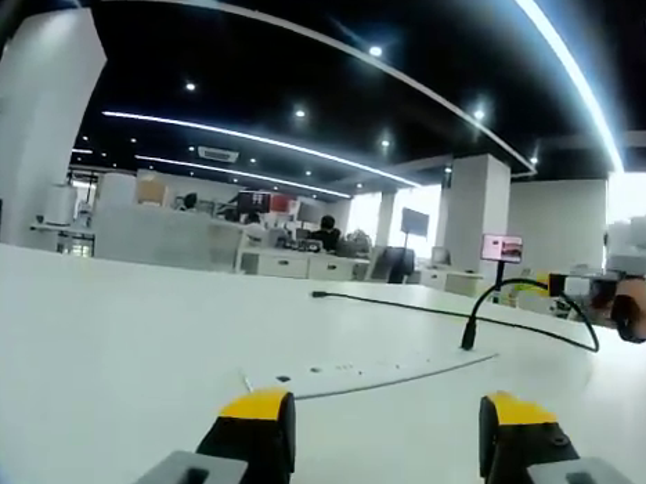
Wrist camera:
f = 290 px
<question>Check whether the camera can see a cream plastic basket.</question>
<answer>Nope.</answer>
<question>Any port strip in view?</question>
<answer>Yep.</answer>
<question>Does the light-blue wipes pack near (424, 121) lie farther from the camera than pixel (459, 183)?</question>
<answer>Light-blue wipes pack not found.</answer>
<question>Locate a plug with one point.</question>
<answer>(469, 335)</answer>
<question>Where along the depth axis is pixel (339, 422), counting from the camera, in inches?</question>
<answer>6.3</answer>
